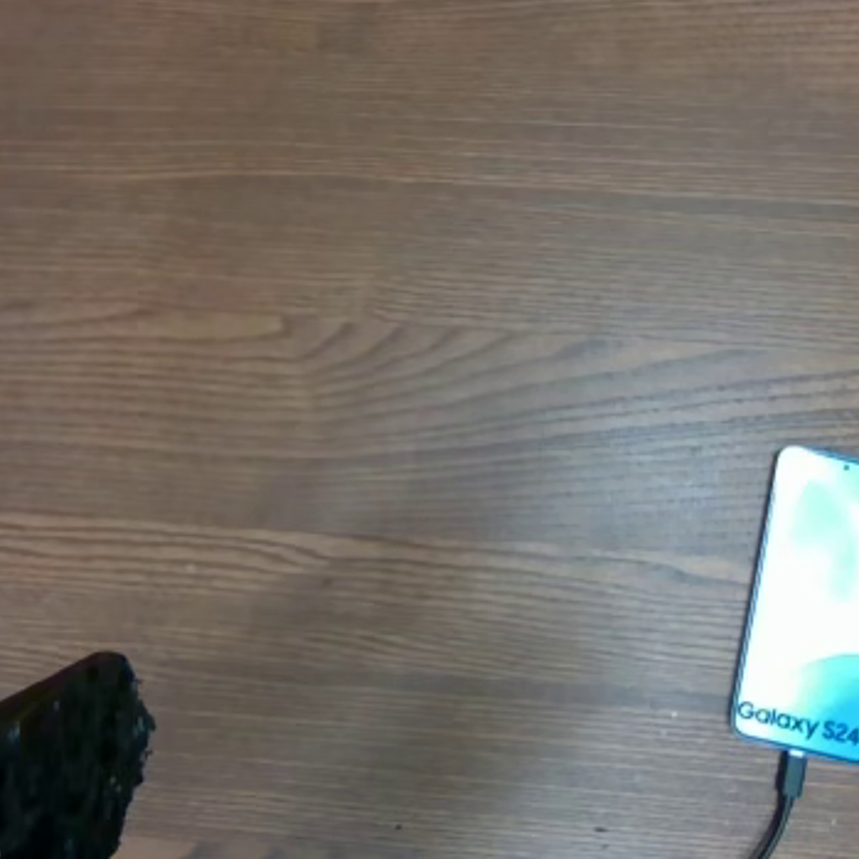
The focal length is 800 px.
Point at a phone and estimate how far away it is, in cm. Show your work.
Pixel: (818, 621)
Endpoints: (798, 750), (847, 459)
Size in the image = √((847 − 798)² + (750 − 459)²) = 295 px
True size ≈ 15.7 cm
Depth = focal length × true size / size in the image = 800 × 15.7 / 295 = 42.6 cm
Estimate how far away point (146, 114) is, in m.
0.487
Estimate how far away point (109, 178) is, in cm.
47.9
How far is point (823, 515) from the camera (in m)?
0.439
